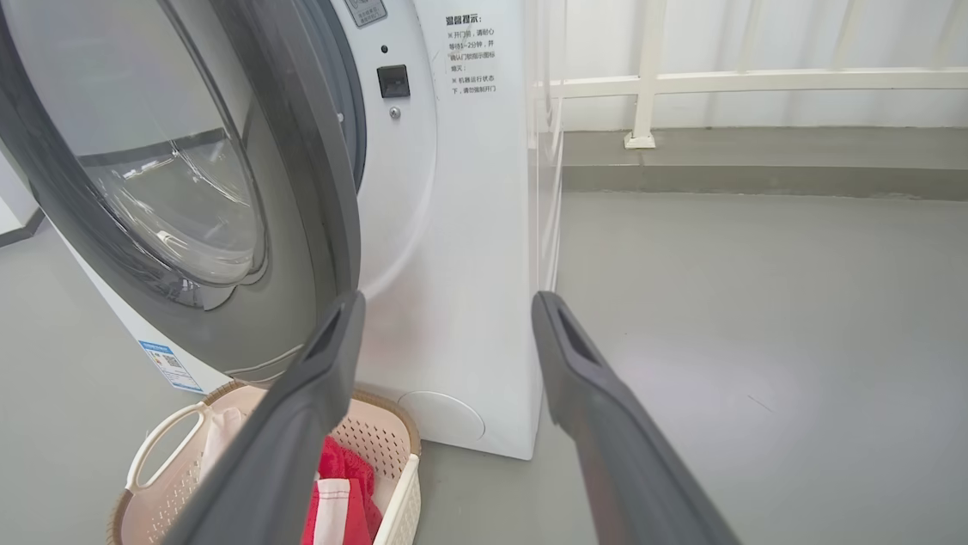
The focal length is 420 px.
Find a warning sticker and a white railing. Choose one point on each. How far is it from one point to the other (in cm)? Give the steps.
Warning sticker: pixel (471, 34), depth ≈ 27.1 cm
White railing: pixel (650, 83), depth ≈ 111.6 cm
Difference in the image plane ≈ 65.7 cm
Depth difference = 111.6 − 27.1 = 84.5 cm
Distance = √(difference in the image plane² + depth difference²) = √(65.7² + 84.5²) = 107.0 cm
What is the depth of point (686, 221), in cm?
100.5
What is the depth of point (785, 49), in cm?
103.3
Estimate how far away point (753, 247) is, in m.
0.886
